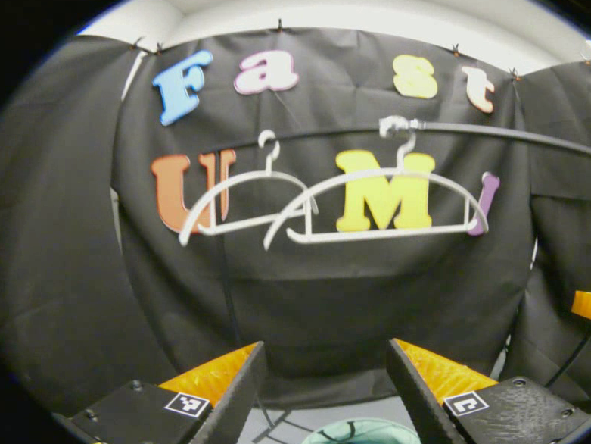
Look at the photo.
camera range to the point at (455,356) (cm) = 75.6
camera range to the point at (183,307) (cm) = 79.4
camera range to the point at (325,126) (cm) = 71.9
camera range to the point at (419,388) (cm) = 7.3
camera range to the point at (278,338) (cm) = 78.5
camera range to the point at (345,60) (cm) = 68.7
